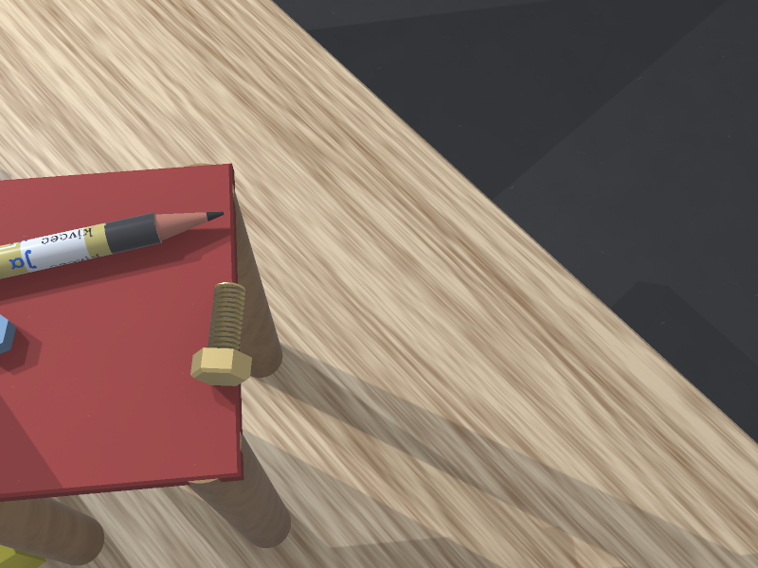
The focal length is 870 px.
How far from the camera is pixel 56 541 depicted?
366mm

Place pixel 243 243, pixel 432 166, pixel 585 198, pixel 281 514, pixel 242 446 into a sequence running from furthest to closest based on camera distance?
pixel 585 198 → pixel 432 166 → pixel 281 514 → pixel 243 243 → pixel 242 446

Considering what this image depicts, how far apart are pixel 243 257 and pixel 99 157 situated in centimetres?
21.8

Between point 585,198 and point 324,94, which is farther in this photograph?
point 585,198

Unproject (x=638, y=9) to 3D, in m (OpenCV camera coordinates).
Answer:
(0.414, -0.438, 1.389)

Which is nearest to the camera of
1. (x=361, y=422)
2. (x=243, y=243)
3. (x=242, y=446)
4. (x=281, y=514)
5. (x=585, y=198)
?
(x=242, y=446)

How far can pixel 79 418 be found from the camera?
0.264m

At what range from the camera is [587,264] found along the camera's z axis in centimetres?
121.5

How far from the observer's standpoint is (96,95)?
0.524 metres

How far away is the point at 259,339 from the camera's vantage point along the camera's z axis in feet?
1.329

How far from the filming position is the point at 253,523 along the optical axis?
347mm

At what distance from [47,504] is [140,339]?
12.2 centimetres

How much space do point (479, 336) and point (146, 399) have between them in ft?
0.773

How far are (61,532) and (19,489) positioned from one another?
0.400 ft

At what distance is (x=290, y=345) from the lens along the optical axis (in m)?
0.463

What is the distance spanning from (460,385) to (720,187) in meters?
0.947

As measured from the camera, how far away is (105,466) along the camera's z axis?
10.18 inches

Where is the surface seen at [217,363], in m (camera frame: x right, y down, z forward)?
(-0.047, 0.023, 0.255)

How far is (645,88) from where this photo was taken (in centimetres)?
133.1

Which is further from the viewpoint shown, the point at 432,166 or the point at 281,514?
the point at 432,166

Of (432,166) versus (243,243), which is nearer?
(243,243)

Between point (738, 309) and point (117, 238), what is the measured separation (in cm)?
108.1

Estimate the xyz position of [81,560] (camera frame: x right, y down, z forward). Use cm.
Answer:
(-14.0, 13.1, 41.0)
